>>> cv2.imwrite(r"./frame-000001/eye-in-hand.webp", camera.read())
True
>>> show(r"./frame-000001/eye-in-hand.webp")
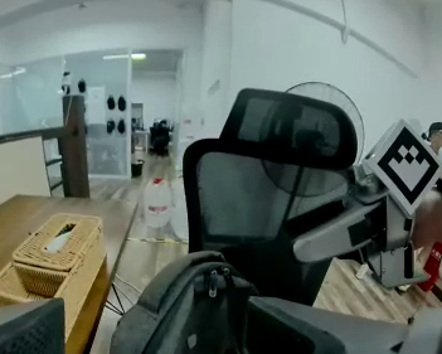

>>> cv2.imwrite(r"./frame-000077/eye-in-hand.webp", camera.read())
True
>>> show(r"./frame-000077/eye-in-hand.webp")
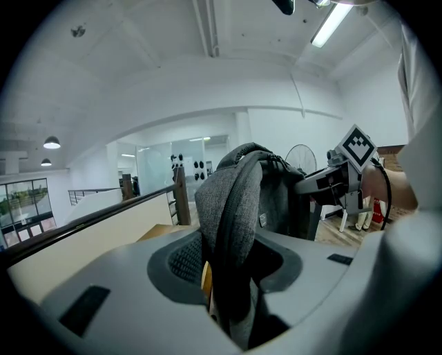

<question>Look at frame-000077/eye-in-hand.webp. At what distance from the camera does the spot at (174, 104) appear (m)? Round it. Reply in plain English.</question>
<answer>From where the picture was taken, the spot at (174, 104) is about 1.5 m away.</answer>
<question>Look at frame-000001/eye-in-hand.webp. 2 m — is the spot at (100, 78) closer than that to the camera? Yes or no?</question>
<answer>No.</answer>
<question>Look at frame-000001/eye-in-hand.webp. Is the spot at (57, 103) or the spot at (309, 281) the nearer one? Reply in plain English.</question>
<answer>Looking at the spot at (57, 103) and the spot at (309, 281), what sits nearer the lens is the spot at (309, 281).</answer>
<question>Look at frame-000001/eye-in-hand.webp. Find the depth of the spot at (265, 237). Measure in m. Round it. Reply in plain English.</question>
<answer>The spot at (265, 237) has a depth from the camera of 0.6 m.</answer>
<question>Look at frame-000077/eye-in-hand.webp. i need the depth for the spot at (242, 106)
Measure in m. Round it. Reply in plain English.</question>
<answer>The spot at (242, 106) appears at a camera distance of 1.5 m.</answer>
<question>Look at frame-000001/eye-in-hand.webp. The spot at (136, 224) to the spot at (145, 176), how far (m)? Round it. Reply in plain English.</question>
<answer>The 3D distance between the spot at (136, 224) and the spot at (145, 176) comes to 1.9 m.</answer>
